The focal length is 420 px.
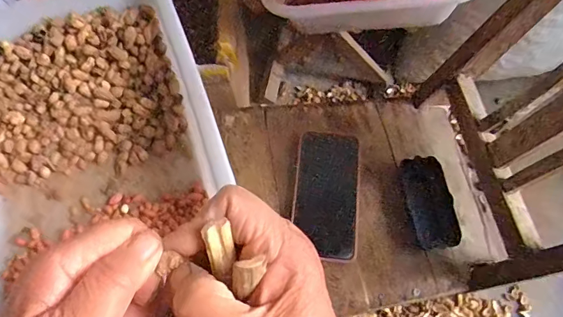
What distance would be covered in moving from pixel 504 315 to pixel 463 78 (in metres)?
0.469

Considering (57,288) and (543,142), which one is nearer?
(57,288)

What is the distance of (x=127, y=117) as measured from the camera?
49.6cm

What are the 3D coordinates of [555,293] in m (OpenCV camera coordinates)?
(0.512, 0.252, 0.788)

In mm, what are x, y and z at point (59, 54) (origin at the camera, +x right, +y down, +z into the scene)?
(-261, -122, 494)

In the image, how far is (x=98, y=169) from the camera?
49.0 centimetres

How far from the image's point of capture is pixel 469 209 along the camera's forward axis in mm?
529

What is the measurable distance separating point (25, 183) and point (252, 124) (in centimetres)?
28.2

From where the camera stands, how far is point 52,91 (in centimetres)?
49.0

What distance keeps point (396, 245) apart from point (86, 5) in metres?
0.477

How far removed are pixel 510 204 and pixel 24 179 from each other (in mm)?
545

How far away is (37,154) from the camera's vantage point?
0.489 metres

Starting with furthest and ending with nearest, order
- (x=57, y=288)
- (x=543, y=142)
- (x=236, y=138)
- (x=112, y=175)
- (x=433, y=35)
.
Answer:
(x=433, y=35)
(x=236, y=138)
(x=112, y=175)
(x=543, y=142)
(x=57, y=288)

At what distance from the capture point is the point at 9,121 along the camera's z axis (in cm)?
49.1

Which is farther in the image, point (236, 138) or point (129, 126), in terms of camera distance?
point (236, 138)

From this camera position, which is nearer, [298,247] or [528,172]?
[298,247]

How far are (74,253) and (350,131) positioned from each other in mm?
419

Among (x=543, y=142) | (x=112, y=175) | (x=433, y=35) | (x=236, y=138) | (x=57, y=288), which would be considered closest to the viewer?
(x=57, y=288)

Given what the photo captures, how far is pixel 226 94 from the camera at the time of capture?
0.664 meters

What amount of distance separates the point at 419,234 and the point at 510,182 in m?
0.117

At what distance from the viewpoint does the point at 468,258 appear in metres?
0.501

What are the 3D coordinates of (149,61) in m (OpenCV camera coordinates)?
(-0.158, -0.116, 0.503)

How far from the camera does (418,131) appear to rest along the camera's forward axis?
577 millimetres
